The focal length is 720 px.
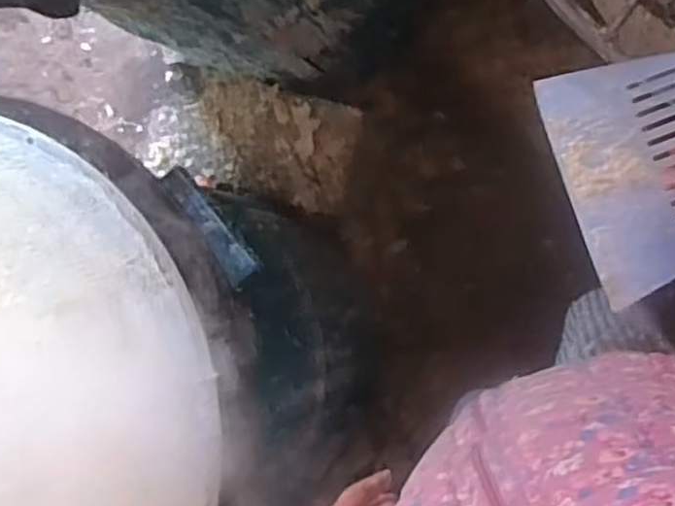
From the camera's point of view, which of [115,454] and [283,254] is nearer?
[115,454]

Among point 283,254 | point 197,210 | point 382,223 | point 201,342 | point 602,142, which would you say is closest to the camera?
point 602,142

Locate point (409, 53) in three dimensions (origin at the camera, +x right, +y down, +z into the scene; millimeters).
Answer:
(143, -380, 1376)

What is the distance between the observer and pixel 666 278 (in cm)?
45.8

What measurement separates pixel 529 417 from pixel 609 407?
0.04 metres

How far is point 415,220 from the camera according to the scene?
1404 mm

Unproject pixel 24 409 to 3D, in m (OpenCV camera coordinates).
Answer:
(-0.273, 0.142, 0.745)

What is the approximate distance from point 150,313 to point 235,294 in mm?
137

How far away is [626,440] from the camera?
0.31 m

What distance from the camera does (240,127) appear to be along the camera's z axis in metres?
1.33

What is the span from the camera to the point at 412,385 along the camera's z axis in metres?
1.38

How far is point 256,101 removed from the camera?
1320 mm

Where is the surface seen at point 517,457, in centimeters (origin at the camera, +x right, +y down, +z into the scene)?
(8.6, 9.8, 33.6)

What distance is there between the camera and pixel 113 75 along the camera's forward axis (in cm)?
164.0

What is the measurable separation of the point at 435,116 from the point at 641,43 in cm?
67.6

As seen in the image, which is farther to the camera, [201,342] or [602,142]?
[201,342]

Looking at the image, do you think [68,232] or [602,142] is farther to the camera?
[68,232]

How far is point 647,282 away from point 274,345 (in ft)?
1.77

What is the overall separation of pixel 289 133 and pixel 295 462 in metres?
0.57

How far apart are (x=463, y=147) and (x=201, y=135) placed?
47.8 centimetres

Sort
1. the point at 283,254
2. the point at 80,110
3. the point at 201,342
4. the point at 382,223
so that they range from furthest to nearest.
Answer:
the point at 80,110, the point at 382,223, the point at 283,254, the point at 201,342

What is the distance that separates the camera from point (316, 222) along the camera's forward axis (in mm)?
1327

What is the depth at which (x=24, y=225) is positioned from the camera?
763 millimetres
